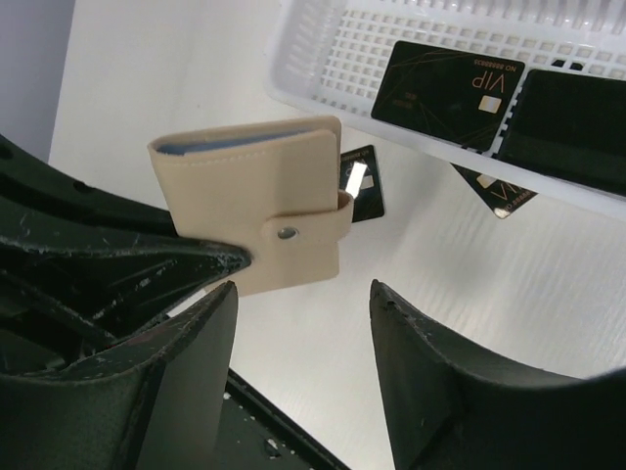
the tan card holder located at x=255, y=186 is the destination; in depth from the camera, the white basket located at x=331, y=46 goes closer
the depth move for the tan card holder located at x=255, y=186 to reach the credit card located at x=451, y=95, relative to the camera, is farther
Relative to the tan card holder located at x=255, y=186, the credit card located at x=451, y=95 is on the right in the image.
